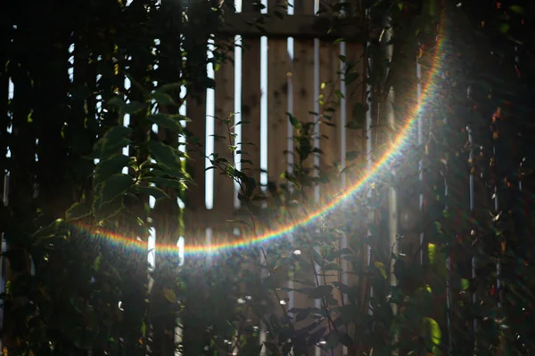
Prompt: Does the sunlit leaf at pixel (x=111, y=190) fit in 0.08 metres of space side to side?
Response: yes

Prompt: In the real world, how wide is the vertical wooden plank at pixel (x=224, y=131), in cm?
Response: 7.6 centimetres

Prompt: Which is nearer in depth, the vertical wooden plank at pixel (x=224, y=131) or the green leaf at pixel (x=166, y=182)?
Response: the green leaf

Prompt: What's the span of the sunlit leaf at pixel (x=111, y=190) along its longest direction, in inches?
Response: 3.4 inches

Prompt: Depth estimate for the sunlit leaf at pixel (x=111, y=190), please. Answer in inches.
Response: 68.0 inches

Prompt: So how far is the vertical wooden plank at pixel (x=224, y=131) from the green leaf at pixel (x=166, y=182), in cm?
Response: 168.9 centimetres

